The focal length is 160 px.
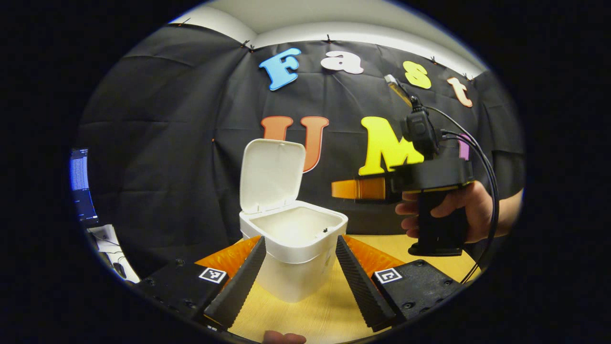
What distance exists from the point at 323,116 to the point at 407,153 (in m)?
0.410

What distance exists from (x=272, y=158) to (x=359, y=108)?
494mm

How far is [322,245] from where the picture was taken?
23.7 centimetres

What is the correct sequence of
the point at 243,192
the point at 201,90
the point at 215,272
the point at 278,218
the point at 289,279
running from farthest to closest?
1. the point at 201,90
2. the point at 278,218
3. the point at 243,192
4. the point at 289,279
5. the point at 215,272

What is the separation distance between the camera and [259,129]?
672 millimetres

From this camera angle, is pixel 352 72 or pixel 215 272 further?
pixel 352 72

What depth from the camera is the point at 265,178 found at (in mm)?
332

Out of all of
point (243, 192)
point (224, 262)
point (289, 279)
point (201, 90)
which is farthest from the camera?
point (201, 90)

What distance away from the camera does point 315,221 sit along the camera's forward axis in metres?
0.406

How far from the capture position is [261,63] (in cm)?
63.3

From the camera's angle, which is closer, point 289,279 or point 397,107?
point 289,279

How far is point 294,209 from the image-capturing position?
0.415 m

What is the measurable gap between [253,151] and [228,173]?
523 millimetres

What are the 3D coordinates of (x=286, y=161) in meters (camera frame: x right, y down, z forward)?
(-0.047, -0.040, 0.369)

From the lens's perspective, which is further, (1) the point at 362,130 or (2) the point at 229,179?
(2) the point at 229,179

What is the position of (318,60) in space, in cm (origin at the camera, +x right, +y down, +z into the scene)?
(7.2, -70.1, 59.2)

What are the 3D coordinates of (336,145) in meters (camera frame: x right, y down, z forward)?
(0.130, -0.146, 0.616)

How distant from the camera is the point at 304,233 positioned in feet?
1.424

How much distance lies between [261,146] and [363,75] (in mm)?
677

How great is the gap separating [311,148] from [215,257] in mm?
594

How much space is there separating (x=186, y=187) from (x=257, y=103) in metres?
0.587

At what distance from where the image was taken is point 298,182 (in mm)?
431

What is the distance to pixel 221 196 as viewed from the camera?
72.6 cm
